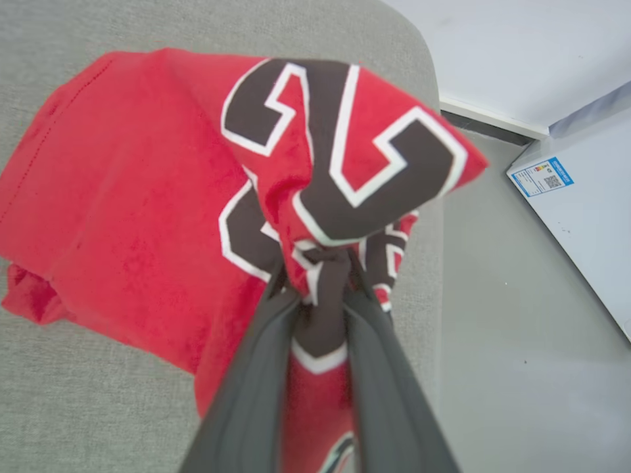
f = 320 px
From where the picture was taken, the white washing machine at 618,217 is about 739 mm away.
The distance from the camera to the spot at pixel 31,201 is 155 mm.
From the camera's viewpoint, the closer of the spot at pixel 605,31 and the grey floor at 488,315 is the spot at pixel 605,31.
In the comparison between the spot at pixel 555,428 and the spot at pixel 179,391, the closer to the camera is the spot at pixel 179,391.
Of the spot at pixel 546,179 and the spot at pixel 148,427, the one farther from the camera is the spot at pixel 546,179.
Going straight from the spot at pixel 130,356 to the white washing machine at 618,217 covers 1002 mm.
